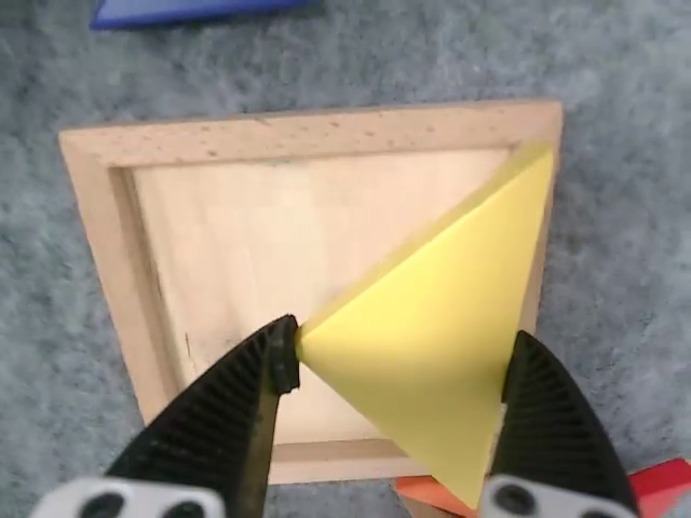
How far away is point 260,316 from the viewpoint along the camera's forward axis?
15.6 centimetres

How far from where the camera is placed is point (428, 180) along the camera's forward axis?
140 mm

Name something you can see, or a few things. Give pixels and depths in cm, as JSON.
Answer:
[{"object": "square wooden tray", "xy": [314, 128], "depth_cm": 12.8}, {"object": "yellow triangle", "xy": [443, 336], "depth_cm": 11.5}]

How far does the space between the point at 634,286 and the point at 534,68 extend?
8.1 centimetres

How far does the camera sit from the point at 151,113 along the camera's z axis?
132 millimetres

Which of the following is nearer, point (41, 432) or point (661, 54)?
point (661, 54)

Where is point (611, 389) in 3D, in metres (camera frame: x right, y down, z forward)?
(0.100, 0.050, 0.181)

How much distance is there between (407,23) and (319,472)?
15.1 cm

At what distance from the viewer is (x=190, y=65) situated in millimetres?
128

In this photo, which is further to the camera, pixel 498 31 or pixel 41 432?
pixel 41 432

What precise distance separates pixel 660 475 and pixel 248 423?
18.9cm

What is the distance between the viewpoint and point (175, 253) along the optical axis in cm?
14.5

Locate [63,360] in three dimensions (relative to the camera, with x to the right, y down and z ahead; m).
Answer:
(-0.089, 0.035, 0.159)

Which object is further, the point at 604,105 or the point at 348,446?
the point at 348,446

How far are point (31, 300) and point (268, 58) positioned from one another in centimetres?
10.1

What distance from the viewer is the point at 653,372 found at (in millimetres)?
180

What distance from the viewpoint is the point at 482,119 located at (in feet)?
0.420

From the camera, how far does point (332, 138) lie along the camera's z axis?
129 mm
